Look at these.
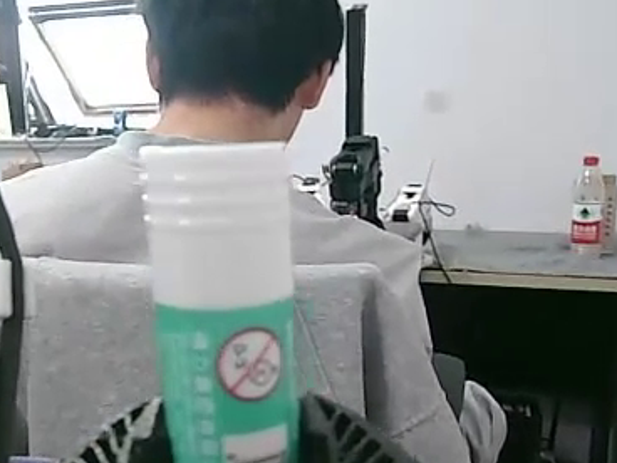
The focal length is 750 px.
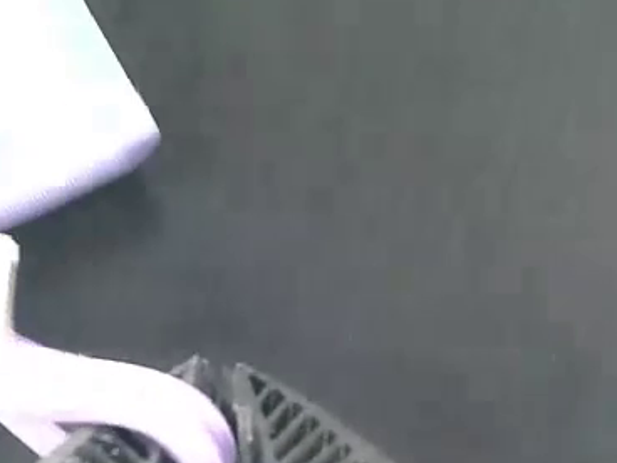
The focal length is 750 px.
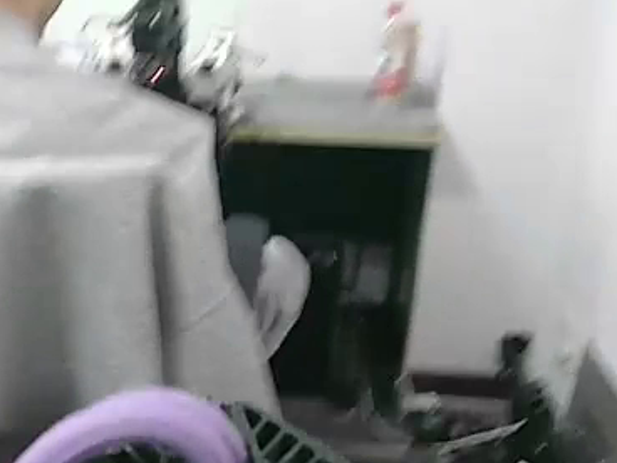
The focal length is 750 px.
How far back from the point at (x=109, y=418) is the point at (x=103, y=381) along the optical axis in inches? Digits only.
17.1
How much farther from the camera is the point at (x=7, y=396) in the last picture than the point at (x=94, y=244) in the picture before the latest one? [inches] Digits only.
11.0
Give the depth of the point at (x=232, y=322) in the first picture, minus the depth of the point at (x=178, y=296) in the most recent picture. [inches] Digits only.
-17.3
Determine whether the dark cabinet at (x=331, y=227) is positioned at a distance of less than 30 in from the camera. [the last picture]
no
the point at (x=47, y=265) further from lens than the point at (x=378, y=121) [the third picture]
no
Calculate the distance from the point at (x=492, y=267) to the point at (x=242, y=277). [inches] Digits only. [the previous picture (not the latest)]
4.1
